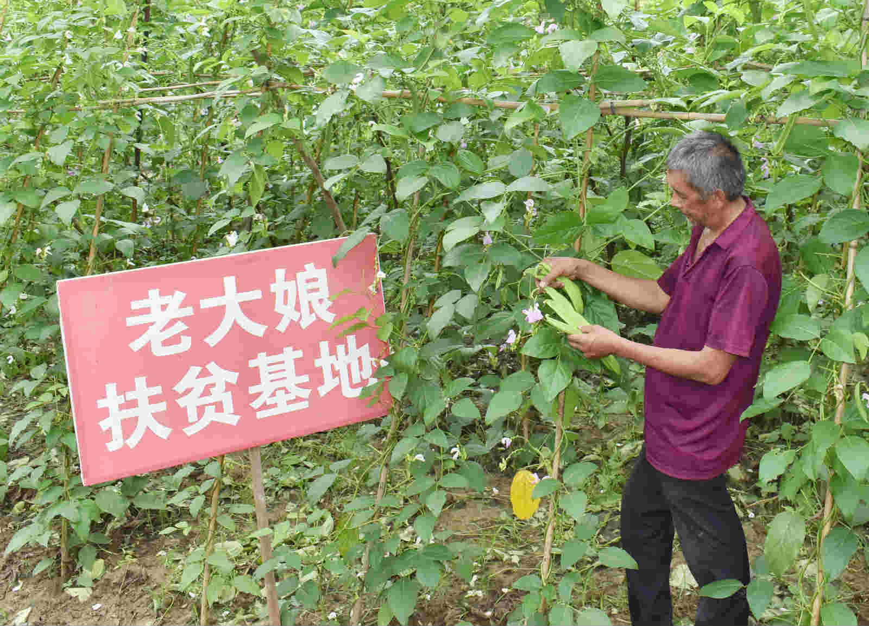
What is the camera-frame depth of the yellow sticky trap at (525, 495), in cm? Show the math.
Edge pixels: (524, 469), (525, 520)
Actual size across the line of sight ≈ 12.1 cm
Apparent size = √((525 - 524)² + (520 - 469)²) = 51 px
Focal length ≈ 790 px
Depth = focal length × actual size / apparent size = 790 × 12.1 / 51 = 187.4 cm
